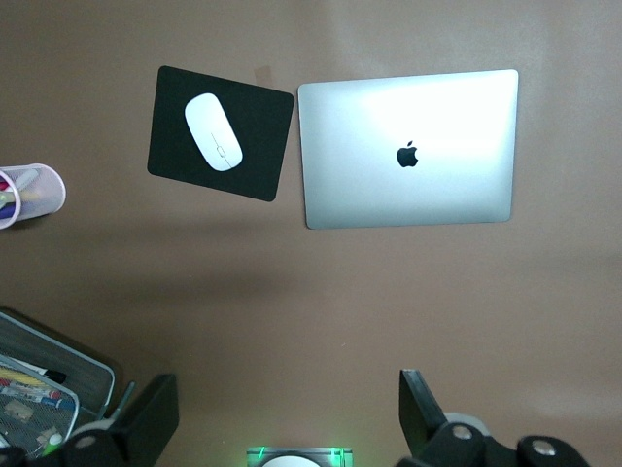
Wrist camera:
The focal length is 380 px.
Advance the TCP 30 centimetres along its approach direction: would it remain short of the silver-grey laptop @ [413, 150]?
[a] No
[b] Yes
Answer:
[b]
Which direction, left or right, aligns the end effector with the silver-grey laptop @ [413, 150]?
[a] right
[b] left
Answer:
[a]
